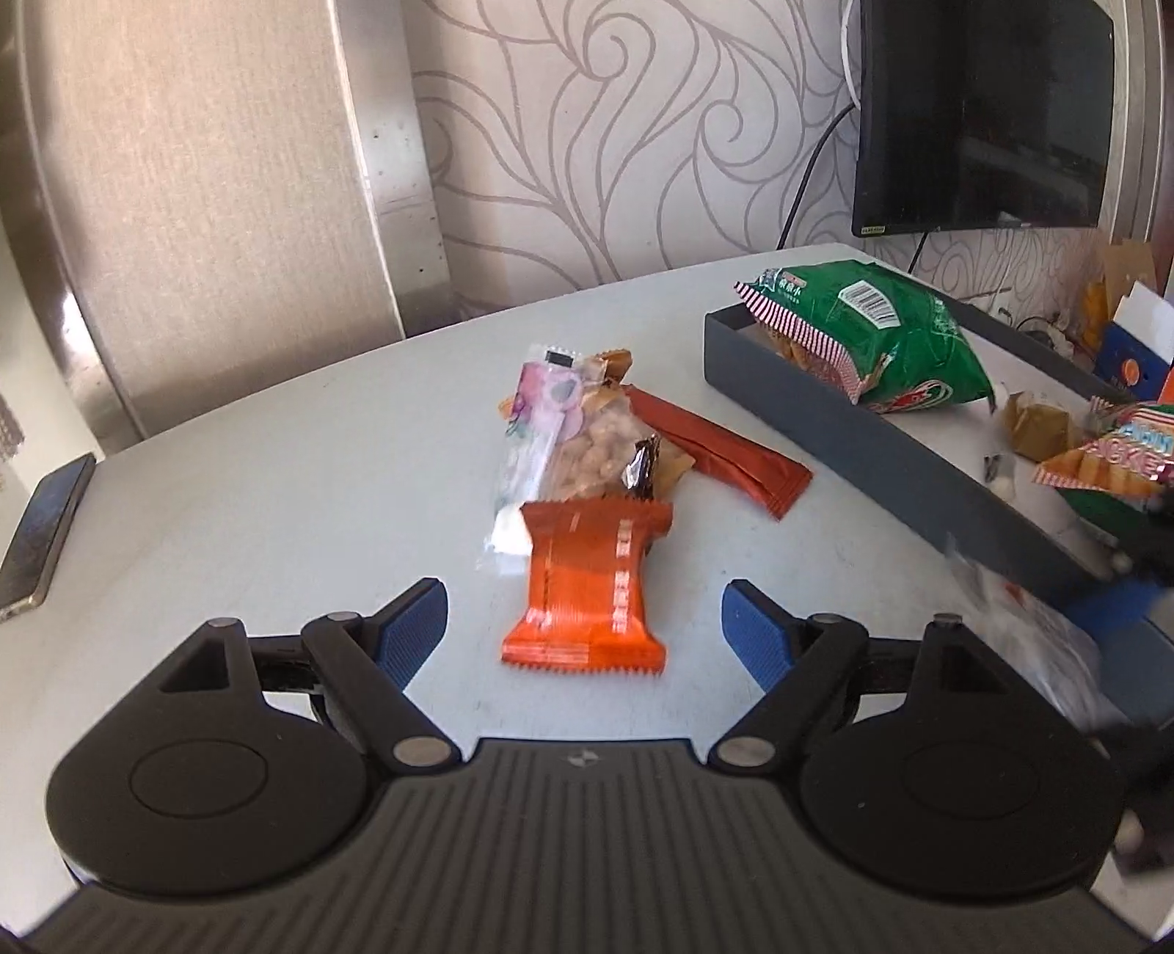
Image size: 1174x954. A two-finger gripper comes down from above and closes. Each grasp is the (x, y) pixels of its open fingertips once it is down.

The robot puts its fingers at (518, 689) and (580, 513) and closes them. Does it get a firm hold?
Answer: Yes

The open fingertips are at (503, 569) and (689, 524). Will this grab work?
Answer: Yes

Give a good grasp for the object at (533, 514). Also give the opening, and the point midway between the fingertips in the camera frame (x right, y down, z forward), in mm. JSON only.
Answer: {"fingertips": [[502, 591], [678, 599]], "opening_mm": 65, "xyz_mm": [1, 48, 197]}

